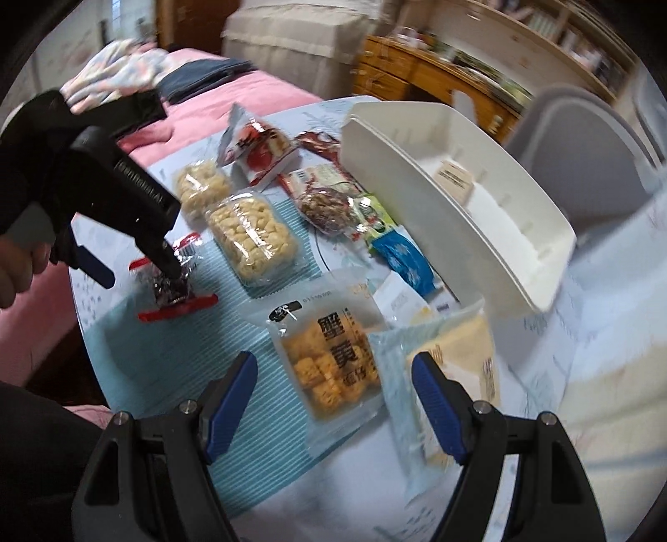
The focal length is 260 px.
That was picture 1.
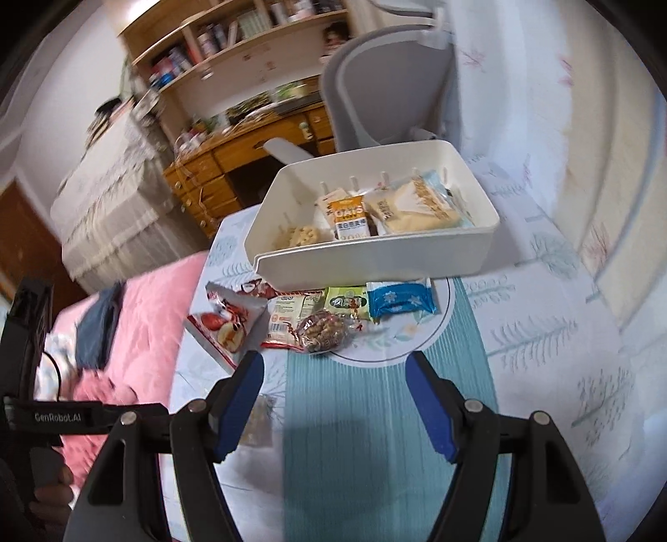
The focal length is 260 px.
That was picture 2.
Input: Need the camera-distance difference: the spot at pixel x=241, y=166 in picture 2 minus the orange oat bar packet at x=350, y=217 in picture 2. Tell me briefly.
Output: 929mm behind.
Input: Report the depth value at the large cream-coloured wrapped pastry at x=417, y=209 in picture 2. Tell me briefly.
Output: Approximately 308mm.
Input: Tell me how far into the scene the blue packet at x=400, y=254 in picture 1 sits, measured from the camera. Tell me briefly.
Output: 248mm or so.
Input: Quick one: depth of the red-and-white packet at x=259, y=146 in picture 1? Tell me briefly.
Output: That's 254mm.
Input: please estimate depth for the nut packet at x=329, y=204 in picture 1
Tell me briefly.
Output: Estimated at 252mm.
